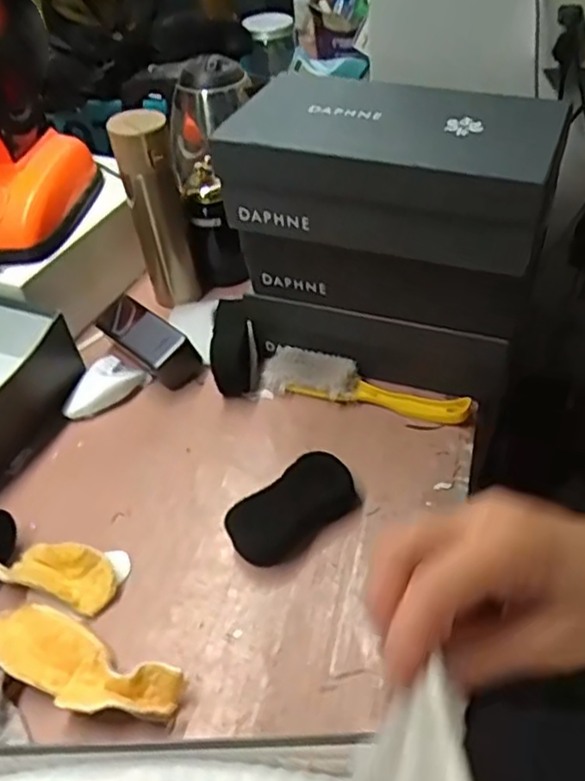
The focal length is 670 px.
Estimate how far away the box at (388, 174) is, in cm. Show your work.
Edges: (211, 140), (555, 190)
Actual size ≈ 33.2 cm
Size in the image = √((555 - 211)² + (190 - 140)²) = 348 px
Depth = focal length · actual size / size in the image = 670 · 33.2 / 348 = 63.9 cm
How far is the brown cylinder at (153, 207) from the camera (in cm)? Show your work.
Edges: (131, 109), (180, 305)
Actual size ≈ 24.4 cm
Size in the image = √((180 - 131)² + (305 - 109)²) = 202 px
Depth = focal length · actual size / size in the image = 670 · 24.4 / 202 = 80.9 cm
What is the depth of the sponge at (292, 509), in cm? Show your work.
Edges: (235, 550), (347, 468)
Actual size ≈ 13.2 cm
Size in the image = √((347 - 235)² + (550 - 468)²) = 139 px
Depth = focal length · actual size / size in the image = 670 · 13.2 / 139 = 63.6 cm
